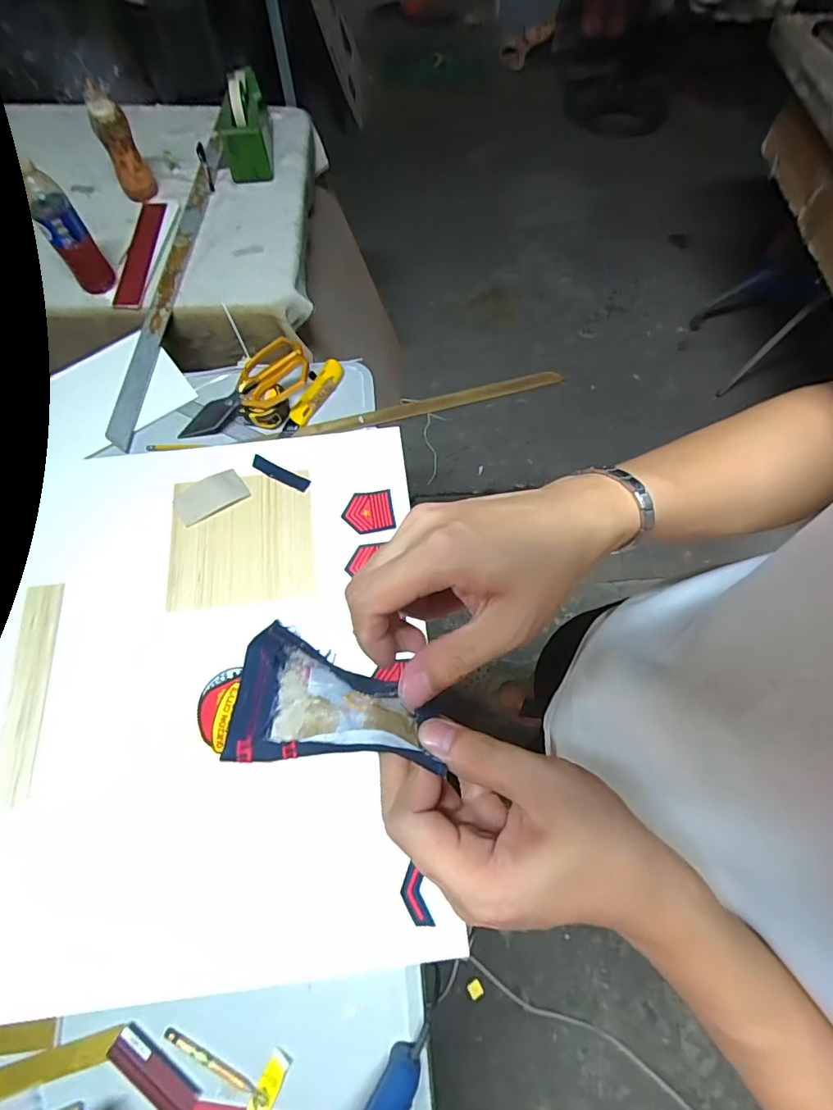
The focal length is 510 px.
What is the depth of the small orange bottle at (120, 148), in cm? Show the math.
Edges: (88, 79), (147, 202)
Actual span across the line of sight ≈ 25.0 cm
Apparent span = √((147 - 88)² + (202 - 79)²) = 136 px
Distance from the camera = focal length × actual span / apparent span = 510 × 25.0 / 136 = 93.8 cm
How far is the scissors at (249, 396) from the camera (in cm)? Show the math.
Edges: (285, 337), (190, 438)
Actual span across the line of sight ≈ 20.9 cm
Apparent span = √((285 - 190)² + (438 - 337)²) = 139 px
Distance from the camera = focal length × actual span / apparent span = 510 × 20.9 / 139 = 76.7 cm
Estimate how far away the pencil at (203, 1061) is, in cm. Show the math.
Edges: (164, 1031), (254, 1093)
Actual span across the line of sight ≈ 10.4 cm
Apparent span = √((254 - 164)² + (1093 - 1031)²) = 109 px
Distance from the camera = focal length × actual span / apparent span = 510 × 10.4 / 109 = 48.7 cm
